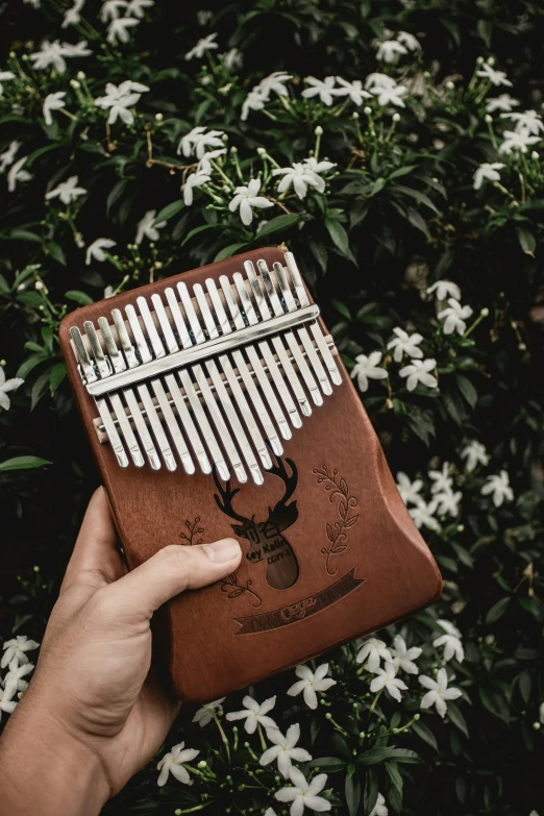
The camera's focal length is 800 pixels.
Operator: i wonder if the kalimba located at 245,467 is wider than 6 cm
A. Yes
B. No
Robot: A
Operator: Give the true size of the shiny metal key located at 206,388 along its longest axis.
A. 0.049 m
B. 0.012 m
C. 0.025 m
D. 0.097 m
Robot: D
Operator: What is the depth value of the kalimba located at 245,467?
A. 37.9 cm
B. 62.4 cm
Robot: A
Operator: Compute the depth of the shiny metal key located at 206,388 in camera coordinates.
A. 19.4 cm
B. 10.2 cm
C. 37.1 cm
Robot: C
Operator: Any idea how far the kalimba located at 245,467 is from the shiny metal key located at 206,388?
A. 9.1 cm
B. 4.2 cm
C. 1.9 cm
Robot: B
